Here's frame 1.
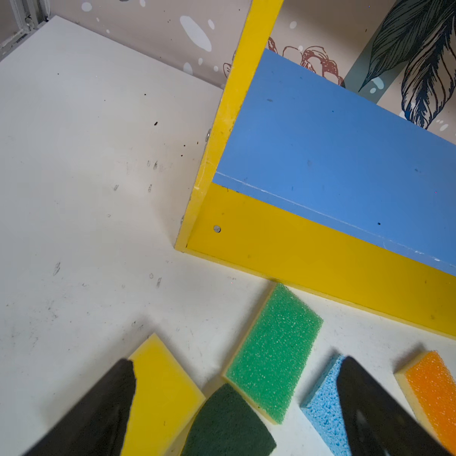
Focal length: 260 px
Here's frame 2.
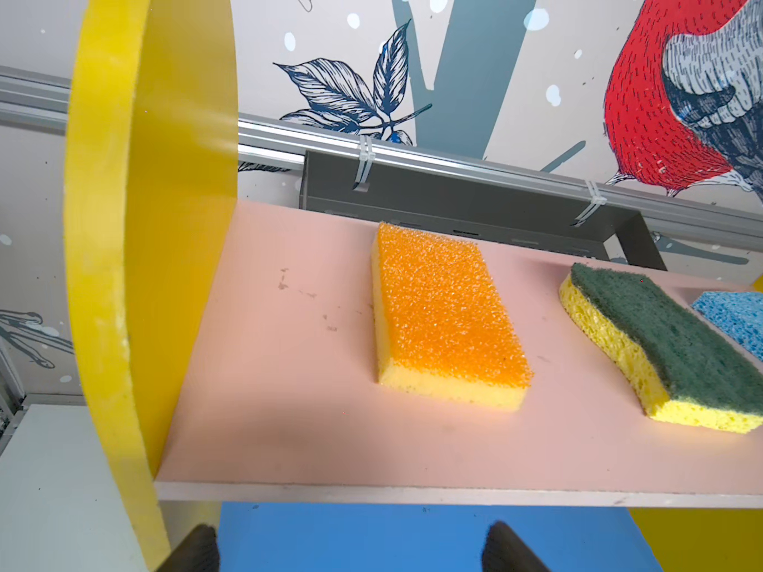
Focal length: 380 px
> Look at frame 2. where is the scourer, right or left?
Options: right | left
right
